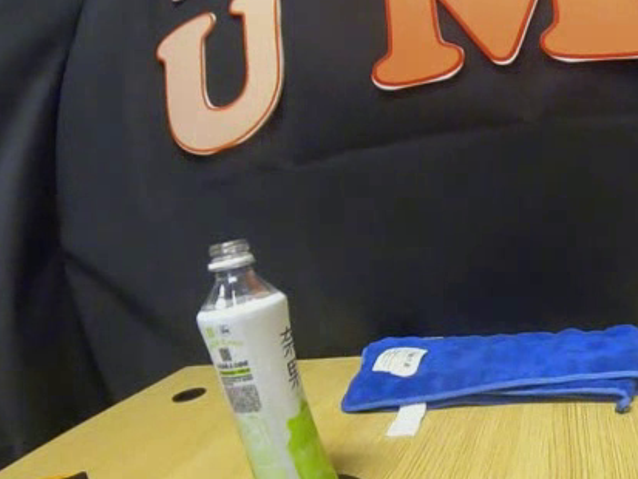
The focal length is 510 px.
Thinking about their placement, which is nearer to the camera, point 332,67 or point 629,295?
point 629,295

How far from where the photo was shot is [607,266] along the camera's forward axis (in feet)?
1.74

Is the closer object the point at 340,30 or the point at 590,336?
the point at 590,336

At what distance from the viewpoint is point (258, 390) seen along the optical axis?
0.29m

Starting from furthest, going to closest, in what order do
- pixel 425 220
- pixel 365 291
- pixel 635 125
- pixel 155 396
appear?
pixel 155 396, pixel 365 291, pixel 425 220, pixel 635 125

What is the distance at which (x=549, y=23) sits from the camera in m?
0.52

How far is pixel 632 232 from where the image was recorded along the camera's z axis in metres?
0.51

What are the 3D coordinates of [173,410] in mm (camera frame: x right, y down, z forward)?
(-231, 263, 679)

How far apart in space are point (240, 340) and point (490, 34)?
20.43 inches

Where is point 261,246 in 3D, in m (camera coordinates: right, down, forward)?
(-0.092, 0.010, 0.793)

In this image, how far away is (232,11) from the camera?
75.7cm

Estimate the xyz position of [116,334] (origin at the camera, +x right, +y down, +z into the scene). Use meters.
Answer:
(-0.479, 0.209, 1.064)

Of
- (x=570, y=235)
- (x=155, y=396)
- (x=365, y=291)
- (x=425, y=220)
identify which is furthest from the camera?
(x=155, y=396)

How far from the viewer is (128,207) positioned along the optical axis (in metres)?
0.95

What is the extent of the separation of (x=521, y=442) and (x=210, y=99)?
73.4 cm

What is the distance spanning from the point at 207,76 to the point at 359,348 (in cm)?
57.2

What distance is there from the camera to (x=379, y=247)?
68.9 cm

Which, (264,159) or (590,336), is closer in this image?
(590,336)

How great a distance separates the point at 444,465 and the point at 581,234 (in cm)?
37.3

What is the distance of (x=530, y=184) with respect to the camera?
567 mm

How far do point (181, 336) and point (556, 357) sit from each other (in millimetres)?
710

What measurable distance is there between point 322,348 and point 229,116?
0.45 meters

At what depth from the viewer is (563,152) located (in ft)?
1.77
